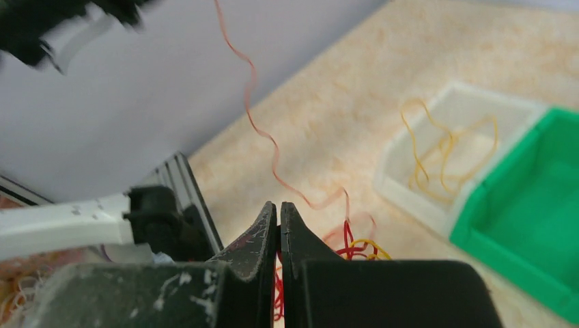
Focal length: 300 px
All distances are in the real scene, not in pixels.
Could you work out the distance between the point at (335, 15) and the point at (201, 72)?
around 38.0 cm
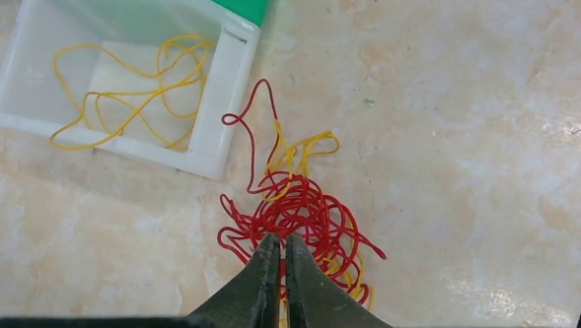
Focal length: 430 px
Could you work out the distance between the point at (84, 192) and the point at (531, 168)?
around 35.3 cm
